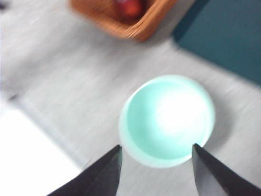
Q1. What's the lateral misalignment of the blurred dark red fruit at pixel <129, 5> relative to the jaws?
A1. left by 4.7 centimetres

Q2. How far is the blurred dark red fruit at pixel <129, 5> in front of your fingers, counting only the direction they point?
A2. 30.9 centimetres

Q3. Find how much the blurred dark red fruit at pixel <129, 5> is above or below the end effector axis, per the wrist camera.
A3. up by 8.9 centimetres

